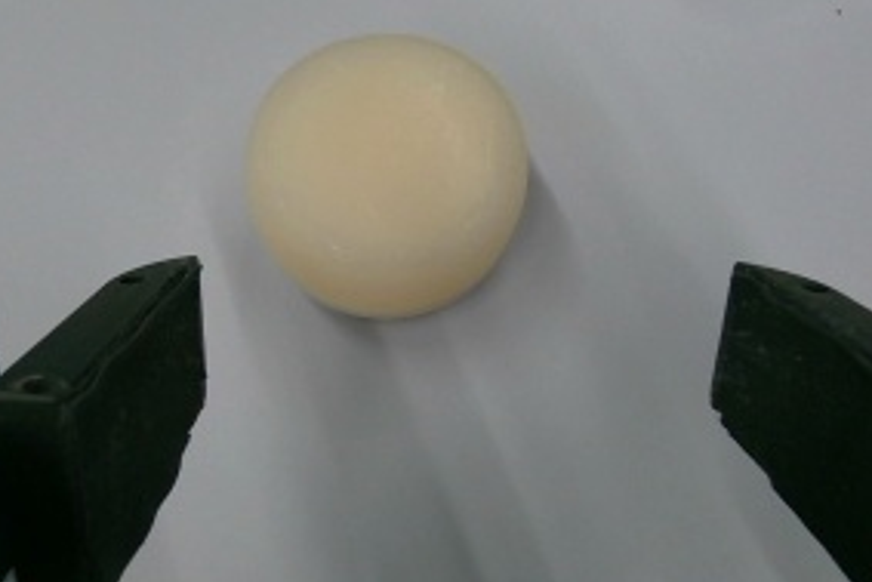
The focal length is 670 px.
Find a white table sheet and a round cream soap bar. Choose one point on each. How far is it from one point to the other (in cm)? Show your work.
White table sheet: at (694, 106), depth ≈ 19.1 cm
Round cream soap bar: at (389, 177), depth ≈ 14.1 cm
Gap across the image ≈ 9.1 cm
Depth gap = 19.1 - 14.1 = 5.0 cm
Distance = √(gap across the image² + depth gap²) = √(9.1² + 5.0²) = 10.4 cm
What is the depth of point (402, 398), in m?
0.159
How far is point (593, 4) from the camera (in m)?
0.206
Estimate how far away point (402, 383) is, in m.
0.161
